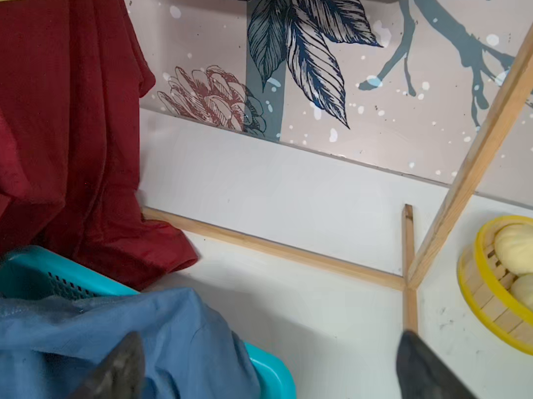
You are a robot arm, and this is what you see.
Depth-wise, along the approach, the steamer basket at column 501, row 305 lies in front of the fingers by 23.4 centimeters.
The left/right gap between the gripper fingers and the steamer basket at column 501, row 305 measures 28.9 centimeters to the right.
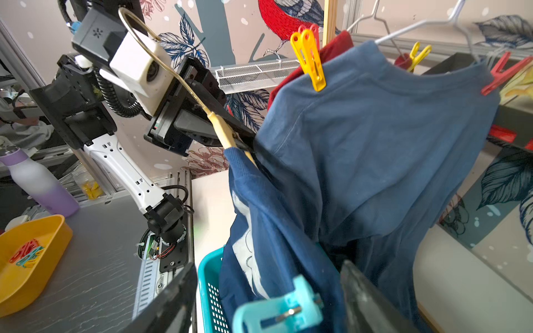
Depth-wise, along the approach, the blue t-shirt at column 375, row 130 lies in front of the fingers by 19.2 centimeters.
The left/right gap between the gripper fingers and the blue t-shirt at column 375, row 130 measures 14.8 centimeters to the right.
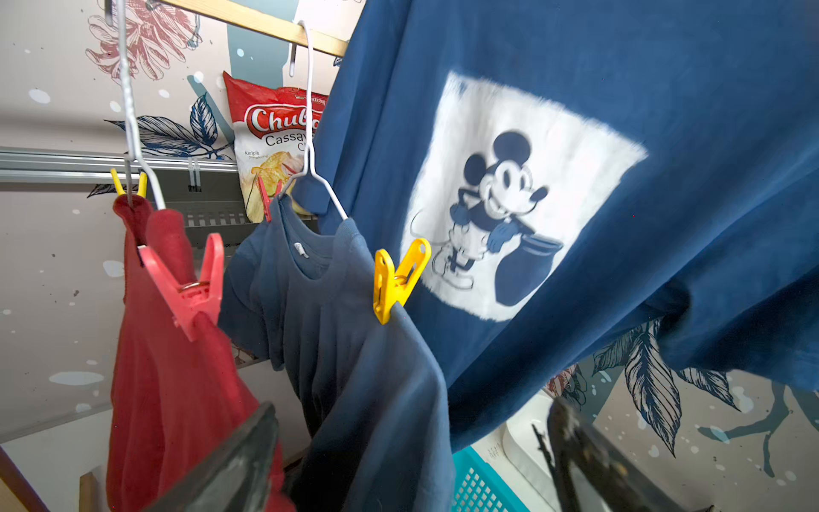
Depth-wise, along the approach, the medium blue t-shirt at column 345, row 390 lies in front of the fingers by 8.3 centimeters.
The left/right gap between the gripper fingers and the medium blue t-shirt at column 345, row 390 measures 4.5 centimeters to the left.
